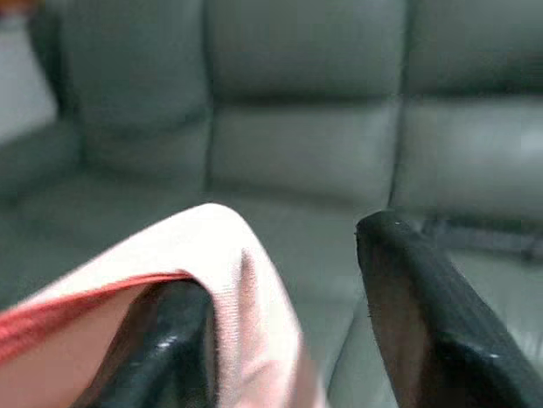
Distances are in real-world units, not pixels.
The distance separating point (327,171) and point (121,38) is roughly 0.646 metres.
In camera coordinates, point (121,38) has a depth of 0.921 metres.
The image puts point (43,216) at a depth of 0.922 metres.
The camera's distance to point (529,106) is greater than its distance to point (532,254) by 0.155 metres.
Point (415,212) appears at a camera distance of 0.781 metres.
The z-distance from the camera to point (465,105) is 0.776 metres.
